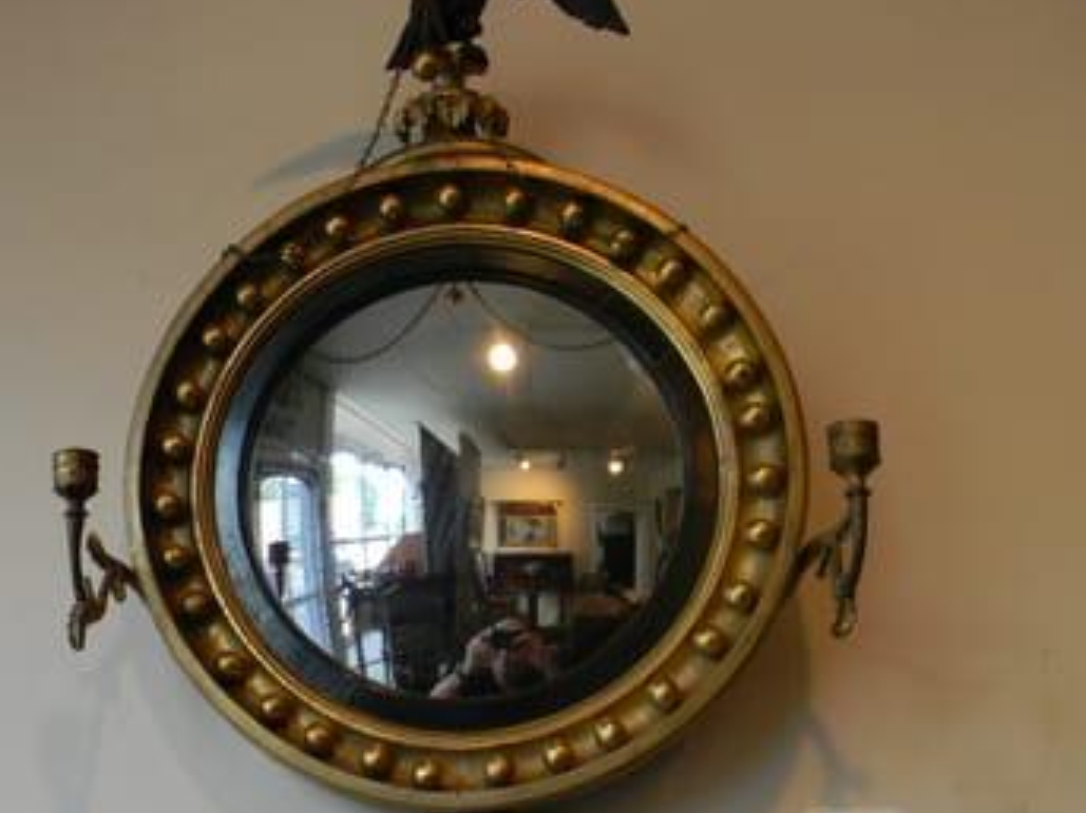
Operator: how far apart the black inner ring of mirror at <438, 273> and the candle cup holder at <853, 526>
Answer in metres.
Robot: 0.292
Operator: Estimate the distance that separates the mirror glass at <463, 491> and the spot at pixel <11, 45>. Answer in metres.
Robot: 0.503
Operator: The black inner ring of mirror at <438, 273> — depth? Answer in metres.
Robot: 0.723
